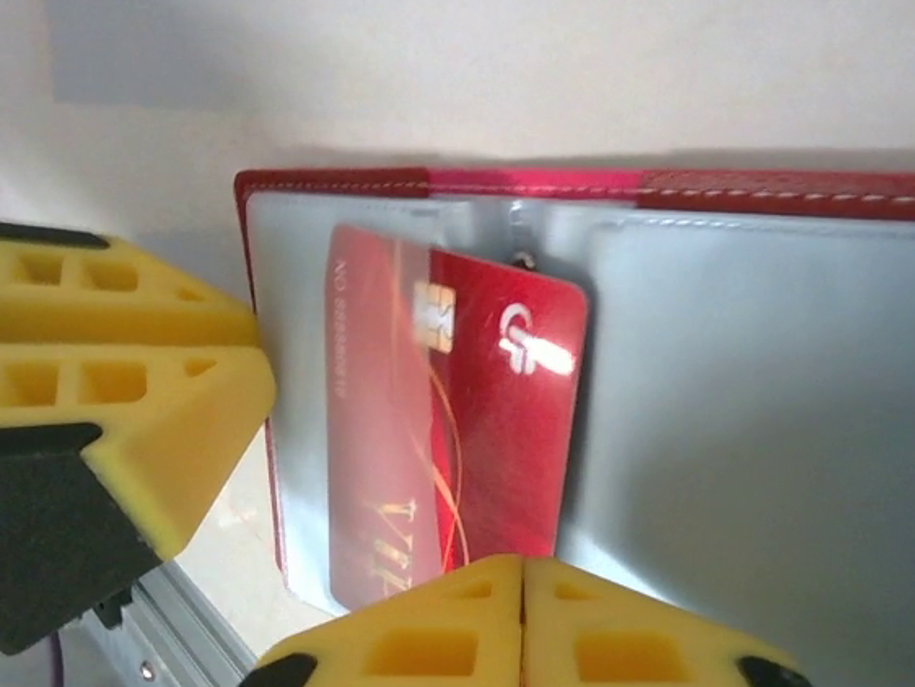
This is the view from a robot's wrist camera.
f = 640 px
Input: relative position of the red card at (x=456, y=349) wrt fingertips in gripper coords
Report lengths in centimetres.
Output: left: 1 centimeter, up: 3 centimeters and forward: 2 centimeters
